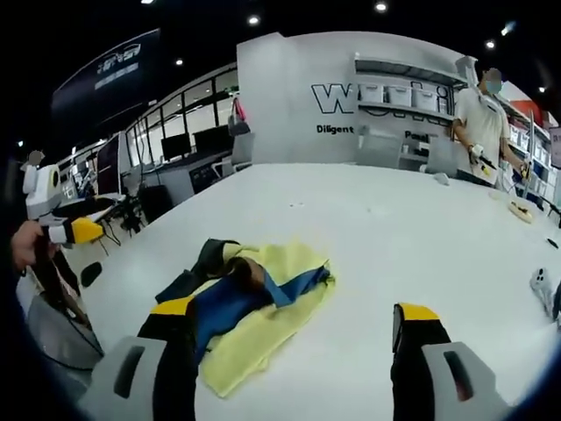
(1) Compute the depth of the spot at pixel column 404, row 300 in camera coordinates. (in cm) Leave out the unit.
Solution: 22.6
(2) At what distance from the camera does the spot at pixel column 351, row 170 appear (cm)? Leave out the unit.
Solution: 89.0
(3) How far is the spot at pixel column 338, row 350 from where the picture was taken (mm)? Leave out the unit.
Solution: 179
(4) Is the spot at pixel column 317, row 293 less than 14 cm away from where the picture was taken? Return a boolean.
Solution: False
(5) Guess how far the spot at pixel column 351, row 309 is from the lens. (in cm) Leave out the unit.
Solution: 23.3
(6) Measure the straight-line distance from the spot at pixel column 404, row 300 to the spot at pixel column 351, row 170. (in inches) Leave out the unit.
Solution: 30.5
